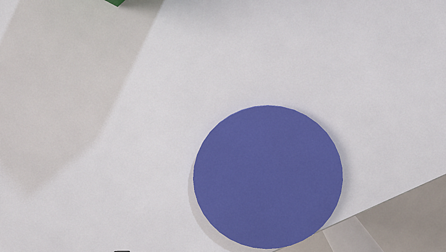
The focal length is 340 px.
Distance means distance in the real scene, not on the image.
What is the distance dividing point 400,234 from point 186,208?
3.289 ft

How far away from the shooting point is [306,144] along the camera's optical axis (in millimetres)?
203

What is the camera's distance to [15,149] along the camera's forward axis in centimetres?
21.6

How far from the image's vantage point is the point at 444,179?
38.59 inches

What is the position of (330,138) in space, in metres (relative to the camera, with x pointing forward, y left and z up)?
(0.206, -0.065, -0.008)

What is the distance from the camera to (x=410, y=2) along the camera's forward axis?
0.191 meters

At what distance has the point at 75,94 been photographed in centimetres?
20.9

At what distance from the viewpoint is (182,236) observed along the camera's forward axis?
0.723 ft

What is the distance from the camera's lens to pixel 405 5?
192 millimetres

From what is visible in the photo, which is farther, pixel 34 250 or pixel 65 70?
pixel 34 250

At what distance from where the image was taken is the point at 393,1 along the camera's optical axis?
19.2 centimetres

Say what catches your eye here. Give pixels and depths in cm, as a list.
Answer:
- coaster (268, 176): 20.7 cm

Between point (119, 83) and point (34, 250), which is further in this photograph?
point (34, 250)

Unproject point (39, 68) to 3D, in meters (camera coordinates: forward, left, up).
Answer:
(0.207, 0.111, 0.035)

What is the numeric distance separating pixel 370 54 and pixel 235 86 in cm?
8.0

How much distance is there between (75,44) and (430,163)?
225 mm

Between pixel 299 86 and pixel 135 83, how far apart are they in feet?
0.322
